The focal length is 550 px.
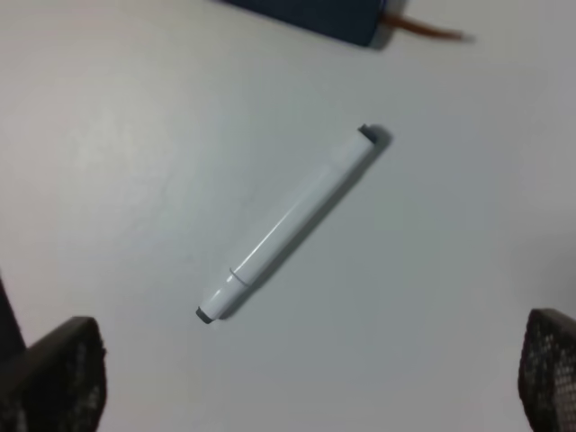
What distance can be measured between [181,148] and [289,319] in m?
0.125

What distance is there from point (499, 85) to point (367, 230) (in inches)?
4.22

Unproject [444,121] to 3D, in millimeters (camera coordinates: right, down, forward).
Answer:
(86, -53, 309)

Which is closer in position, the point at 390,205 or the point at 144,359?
the point at 390,205

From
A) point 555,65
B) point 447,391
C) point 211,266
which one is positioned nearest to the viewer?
point 555,65

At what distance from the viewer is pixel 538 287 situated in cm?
30.2

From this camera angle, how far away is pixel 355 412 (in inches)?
12.97

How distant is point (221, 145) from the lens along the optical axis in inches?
13.29

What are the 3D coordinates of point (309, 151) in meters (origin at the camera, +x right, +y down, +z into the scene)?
(0.011, -0.039, 0.326)

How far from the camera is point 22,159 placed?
36.8 cm

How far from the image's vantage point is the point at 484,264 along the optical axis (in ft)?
1.008

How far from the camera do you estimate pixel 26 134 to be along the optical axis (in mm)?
366

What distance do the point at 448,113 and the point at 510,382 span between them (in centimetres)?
15.4

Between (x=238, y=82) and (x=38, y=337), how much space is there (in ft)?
0.716

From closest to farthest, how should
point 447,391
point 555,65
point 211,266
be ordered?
1. point 555,65
2. point 447,391
3. point 211,266

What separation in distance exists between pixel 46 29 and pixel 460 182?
10.93 inches

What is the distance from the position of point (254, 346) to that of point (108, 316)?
10.0 cm

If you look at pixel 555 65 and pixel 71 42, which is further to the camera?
pixel 71 42

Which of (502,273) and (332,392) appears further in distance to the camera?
(332,392)

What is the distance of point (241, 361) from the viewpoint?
343mm

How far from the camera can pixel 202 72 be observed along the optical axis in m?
0.338

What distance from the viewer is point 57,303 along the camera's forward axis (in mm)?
369

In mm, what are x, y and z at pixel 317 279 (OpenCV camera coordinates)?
(16, 38, 329)
